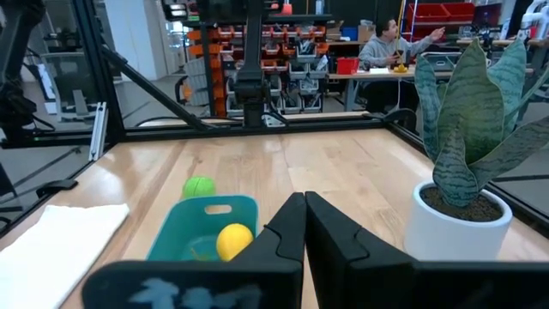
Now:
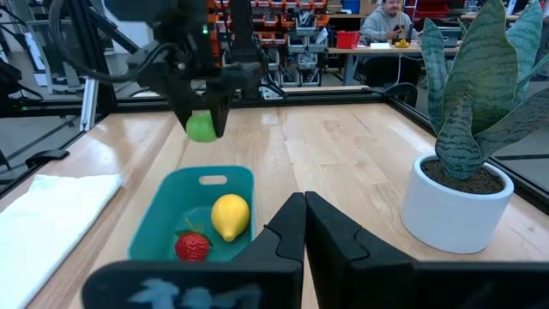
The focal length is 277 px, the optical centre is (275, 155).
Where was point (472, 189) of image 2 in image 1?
[471, 216]
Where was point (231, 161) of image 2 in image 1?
[235, 190]
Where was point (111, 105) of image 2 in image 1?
[119, 134]
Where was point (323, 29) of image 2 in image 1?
[323, 56]
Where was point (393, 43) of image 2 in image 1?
[391, 68]
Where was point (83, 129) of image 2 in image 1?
[92, 158]
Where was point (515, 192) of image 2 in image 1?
[515, 217]
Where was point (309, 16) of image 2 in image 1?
[309, 45]
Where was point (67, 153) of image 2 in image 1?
[76, 182]
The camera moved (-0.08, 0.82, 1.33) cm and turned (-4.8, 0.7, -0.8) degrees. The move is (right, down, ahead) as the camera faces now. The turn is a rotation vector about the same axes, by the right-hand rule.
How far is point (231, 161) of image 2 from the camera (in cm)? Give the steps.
Same point in image 1: (235, 190)
Lens distortion: small
With the camera's turn undone = (235, 190) rotated by (4.8, -0.7, 0.8) degrees = (232, 166)
Disparity in y = 166 − 161 = 5 px, too small to triangulate
Depth ≈ 48.8 cm
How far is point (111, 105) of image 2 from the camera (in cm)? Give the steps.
Same point in image 1: (119, 134)
Lens distortion: small
With the camera's turn undone = (119, 134) rotated by (4.8, -0.7, 0.8) degrees = (113, 108)
Disparity in y = 108 − 105 = 3 px, too small to triangulate
Depth ≈ 69.9 cm
